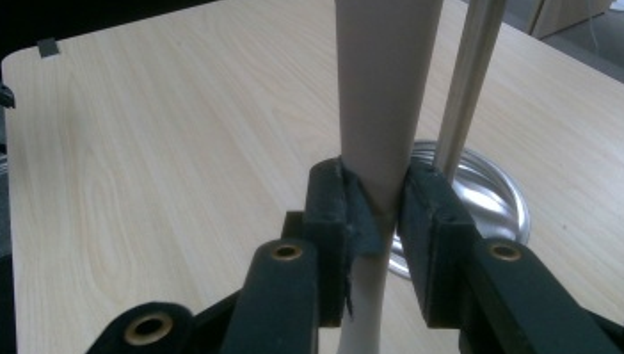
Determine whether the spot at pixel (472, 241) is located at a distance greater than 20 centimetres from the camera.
No.
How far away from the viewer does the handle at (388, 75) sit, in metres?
0.074 metres.
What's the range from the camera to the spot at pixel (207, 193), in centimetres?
33.6 centimetres.
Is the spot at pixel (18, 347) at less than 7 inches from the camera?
No.
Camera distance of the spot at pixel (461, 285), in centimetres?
7.5 centimetres.
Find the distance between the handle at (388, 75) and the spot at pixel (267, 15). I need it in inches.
20.4 inches.
